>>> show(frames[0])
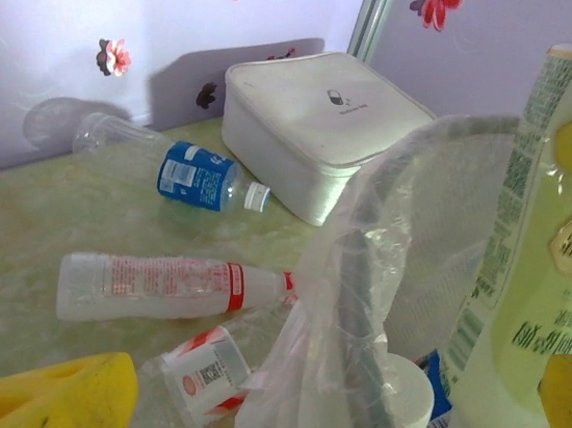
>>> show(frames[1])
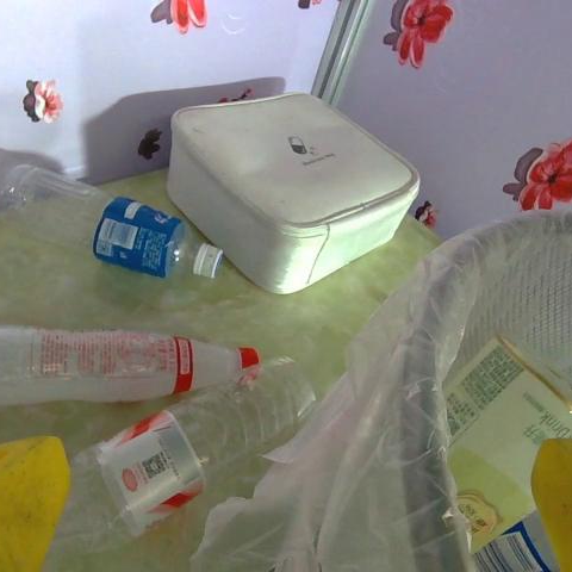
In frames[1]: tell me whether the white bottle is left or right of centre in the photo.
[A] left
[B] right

A

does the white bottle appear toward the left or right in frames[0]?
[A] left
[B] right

A

